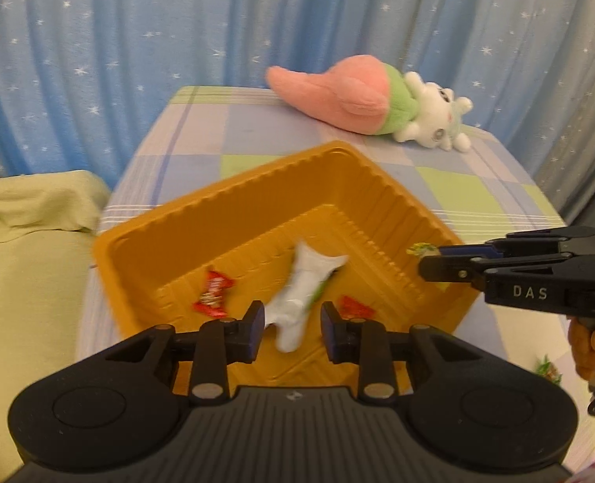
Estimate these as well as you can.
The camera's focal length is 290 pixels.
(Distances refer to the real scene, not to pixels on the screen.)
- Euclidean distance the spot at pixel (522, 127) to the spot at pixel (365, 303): 972 mm
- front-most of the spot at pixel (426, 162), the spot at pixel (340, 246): the spot at pixel (340, 246)
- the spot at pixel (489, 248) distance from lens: 176 mm
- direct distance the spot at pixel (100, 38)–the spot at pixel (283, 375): 722 mm
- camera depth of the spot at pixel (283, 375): 212 mm
